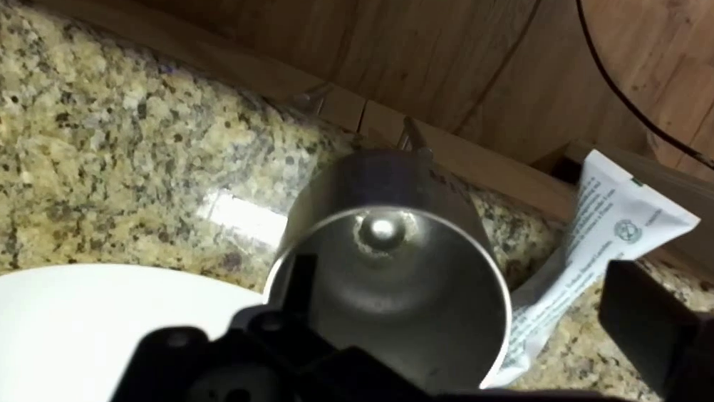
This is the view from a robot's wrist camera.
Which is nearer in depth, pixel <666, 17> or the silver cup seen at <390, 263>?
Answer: the silver cup seen at <390, 263>
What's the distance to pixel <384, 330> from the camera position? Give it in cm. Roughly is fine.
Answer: 25 centimeters
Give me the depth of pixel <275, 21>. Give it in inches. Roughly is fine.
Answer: 43 inches
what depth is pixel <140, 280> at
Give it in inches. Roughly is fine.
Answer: 12 inches
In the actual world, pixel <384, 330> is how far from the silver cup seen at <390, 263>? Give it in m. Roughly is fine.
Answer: 0.04 meters
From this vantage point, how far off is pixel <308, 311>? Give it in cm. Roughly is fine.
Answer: 13 centimeters
